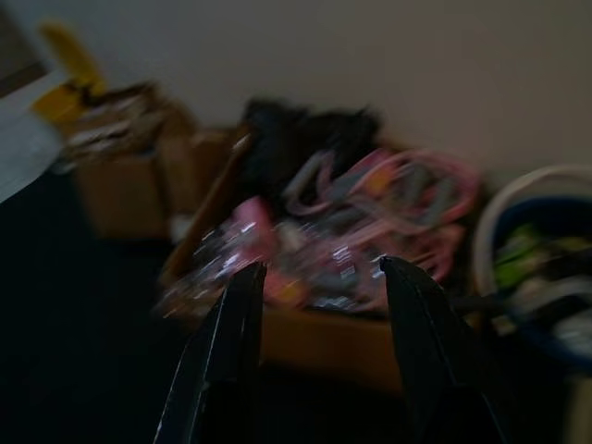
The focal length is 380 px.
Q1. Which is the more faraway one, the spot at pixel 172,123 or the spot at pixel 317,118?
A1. spot at pixel 172,123

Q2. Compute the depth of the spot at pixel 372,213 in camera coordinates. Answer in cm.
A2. 60.7

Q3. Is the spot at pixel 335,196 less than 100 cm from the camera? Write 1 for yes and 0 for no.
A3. 1

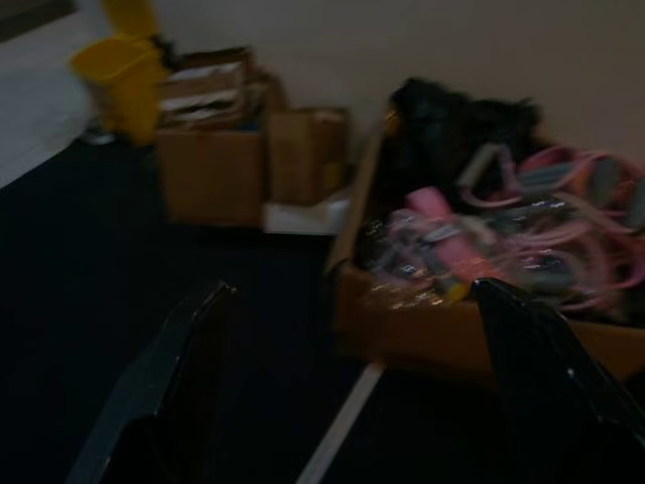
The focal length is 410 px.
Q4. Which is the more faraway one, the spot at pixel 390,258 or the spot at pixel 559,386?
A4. spot at pixel 390,258

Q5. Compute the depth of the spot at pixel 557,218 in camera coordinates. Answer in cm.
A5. 64.7

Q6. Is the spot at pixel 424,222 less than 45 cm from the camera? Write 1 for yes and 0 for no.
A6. 0

